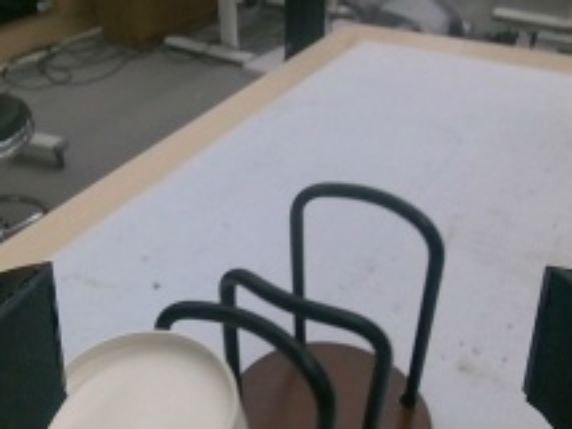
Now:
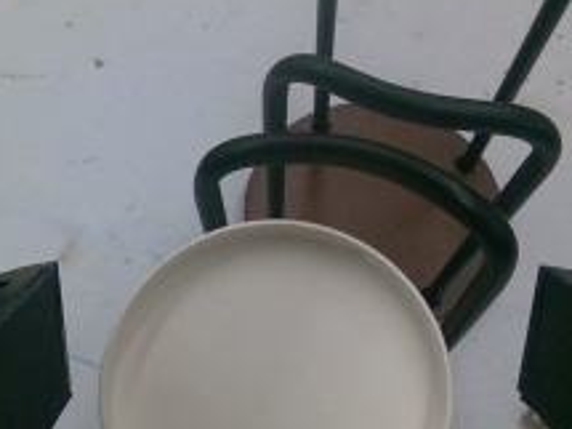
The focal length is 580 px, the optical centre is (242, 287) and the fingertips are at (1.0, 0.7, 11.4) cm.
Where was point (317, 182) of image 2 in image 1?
[288, 385]
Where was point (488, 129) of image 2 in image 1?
[331, 325]
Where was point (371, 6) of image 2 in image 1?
[366, 283]
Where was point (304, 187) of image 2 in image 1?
[277, 389]
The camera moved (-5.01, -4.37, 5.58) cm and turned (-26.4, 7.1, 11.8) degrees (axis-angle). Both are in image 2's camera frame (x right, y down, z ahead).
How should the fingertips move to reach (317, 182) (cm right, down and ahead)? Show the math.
Same point in image 1: (288, 385)
Lens distortion: small
Corrected for the turn = (288, 385) rotated by (26.4, -7.1, -11.8) degrees = (207, 109)
Parallax in x = 207 - 317 = -110 px
Pixels from centre = 207 - 242 = -35 px
Depth = (focal length * move right - pixels from centre * move ahead) / parallax = (580 * (-5.01) - (-35) * 5.58) / (-110) = (-2905.8 - (-195.3)) / (-110) = -2710.5 / (-110) = 24.6 cm
Right of the camera = (x - centre x) * depth / focal length = (317 - 242) * 24.6 / 580 = 3.2 cm
Down from the camera = (y - centre y) * depth / focal length = (182 - 287) * 24.6 / 580 = -4.5 cm
From the fingertips = (right, down, depth) - fingertips = (3.2, -4.5, 24.6) - (1.0, 0.7, 11.4) = (2.2, -5.2, 13.2) cm
Is that point where the fingertips would close? no
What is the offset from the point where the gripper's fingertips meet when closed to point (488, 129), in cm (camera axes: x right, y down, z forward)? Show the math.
Same point in image 1: (331, 325)
Lens distortion: small
Corrected for the turn = (331, 325) rotated by (26.4, -7.1, -11.8) degrees = (239, 34)
Parallax in x = 239 - 488 = -249 px
Pixels from centre = 239 - 242 = -3 px
Depth = (focal length * move right - pixels from centre * move ahead) / parallax = (580 * (-5.01) - (-3) * 5.58) / (-249) = (-2905.8 - (-16.74)) / (-249) = -2889.06 / (-249) = 11.6 cm
Right of the camera = (x - centre x) * depth / focal length = (488 - 242) * 11.6 / 580 = 4.9 cm
Down from the camera = (y - centre y) * depth / focal length = (129 - 287) * 11.6 / 580 = -3.2 cm
From the fingertips = (right, down, depth) - fingertips = (4.9, -3.2, 11.6) - (1.0, 0.7, 11.4) = (3.9, -3.9, 0.2) cm
Is that point where the fingertips would close? no
